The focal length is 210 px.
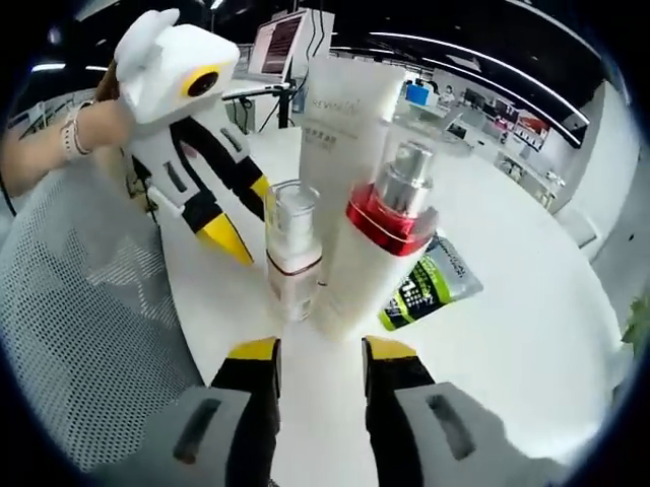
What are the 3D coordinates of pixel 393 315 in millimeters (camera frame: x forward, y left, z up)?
(189, -67, -69)

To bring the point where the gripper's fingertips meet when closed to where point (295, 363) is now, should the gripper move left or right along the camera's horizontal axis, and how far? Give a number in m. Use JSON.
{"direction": "left", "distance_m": 0.034}

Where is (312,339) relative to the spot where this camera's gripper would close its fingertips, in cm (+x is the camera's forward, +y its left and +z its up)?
(3.9, 2.1, -2.6)

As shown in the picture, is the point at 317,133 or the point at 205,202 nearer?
the point at 317,133

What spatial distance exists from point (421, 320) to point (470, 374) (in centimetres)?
8.4

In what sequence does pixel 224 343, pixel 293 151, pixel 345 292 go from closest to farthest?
pixel 345 292
pixel 224 343
pixel 293 151

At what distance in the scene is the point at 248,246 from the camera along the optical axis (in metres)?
0.230

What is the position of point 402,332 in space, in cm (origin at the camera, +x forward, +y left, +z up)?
(17.7, -7.4, -8.3)

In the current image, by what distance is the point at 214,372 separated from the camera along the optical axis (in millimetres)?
132

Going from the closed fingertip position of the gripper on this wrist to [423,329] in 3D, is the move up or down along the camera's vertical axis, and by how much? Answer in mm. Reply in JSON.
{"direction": "down", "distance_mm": 29}

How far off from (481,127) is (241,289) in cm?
429.9

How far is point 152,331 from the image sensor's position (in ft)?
0.464

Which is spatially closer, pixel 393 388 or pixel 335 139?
pixel 393 388

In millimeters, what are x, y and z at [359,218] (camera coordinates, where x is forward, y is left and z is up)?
(91, -15, 10)

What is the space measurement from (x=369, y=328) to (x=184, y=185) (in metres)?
0.189

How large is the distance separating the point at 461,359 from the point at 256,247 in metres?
0.250

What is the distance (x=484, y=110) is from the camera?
2990 mm

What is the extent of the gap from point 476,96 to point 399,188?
5.432 meters

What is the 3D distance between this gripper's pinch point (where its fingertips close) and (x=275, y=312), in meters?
0.075

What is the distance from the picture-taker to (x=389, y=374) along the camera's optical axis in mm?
72

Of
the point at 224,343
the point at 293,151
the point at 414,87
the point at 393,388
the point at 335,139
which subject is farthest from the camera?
the point at 414,87

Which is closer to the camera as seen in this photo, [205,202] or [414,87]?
[205,202]

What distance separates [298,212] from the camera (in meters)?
0.096

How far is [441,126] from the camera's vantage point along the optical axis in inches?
64.36

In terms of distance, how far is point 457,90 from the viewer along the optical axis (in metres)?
3.303

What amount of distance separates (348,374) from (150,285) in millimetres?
217

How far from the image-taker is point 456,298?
0.206 meters
